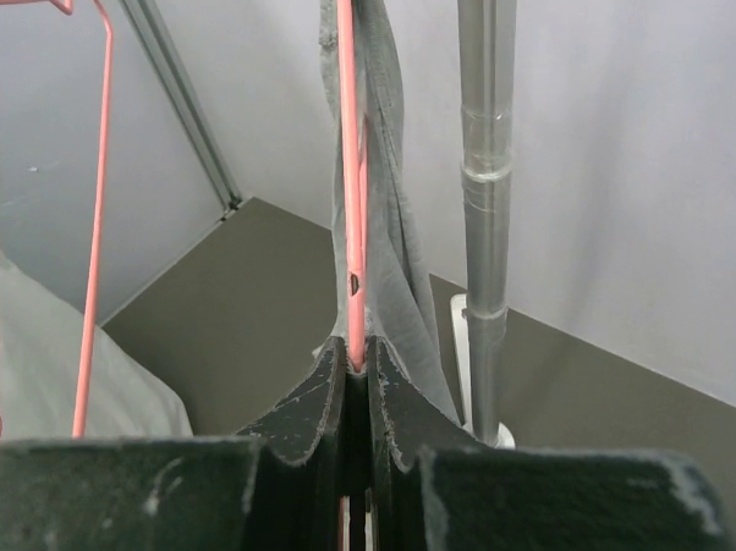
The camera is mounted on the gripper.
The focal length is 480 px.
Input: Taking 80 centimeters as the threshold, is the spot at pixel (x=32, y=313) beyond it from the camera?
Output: No.
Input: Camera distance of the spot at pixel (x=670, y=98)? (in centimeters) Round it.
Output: 32 centimeters.
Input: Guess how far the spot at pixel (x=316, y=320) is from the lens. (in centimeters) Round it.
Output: 62 centimeters.
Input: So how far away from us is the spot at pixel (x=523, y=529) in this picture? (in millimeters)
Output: 30 millimeters.
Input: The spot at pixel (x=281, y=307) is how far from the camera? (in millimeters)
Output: 642 millimeters.
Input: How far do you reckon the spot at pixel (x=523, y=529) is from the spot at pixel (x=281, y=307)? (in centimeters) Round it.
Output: 63 centimeters.
